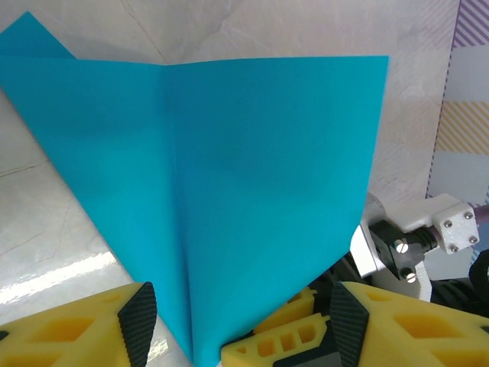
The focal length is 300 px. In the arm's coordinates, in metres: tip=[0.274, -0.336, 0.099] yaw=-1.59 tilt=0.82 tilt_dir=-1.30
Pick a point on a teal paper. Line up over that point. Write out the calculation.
Teal paper: at (218, 173)
Spot straight below the gripper: (129, 232)
Gap right in the image ≈ 0.035 m
Gap up in the image ≈ 0.027 m
Image right, in the arm's axes = (cos(yaw), sin(yaw)) = (cos(-1.59), sin(-1.59)) = (-0.019, -1.000)
Image up, in the arm's axes = (-sin(yaw), cos(yaw)) = (1.000, -0.019)
Move = gap right × image right + gap up × image up = 0.035 × (-0.019, -1.000) + 0.027 × (1.000, -0.019) = (0.026, -0.036) m
New position = tip + move = (0.274, -0.336) + (0.026, -0.036) = (0.300, -0.372) m
Distance to move = √(0.026² + (-0.036)²) = 0.044 m
Lined up already (within 0.02 m)? 0.044 ≥ 0.02, so no
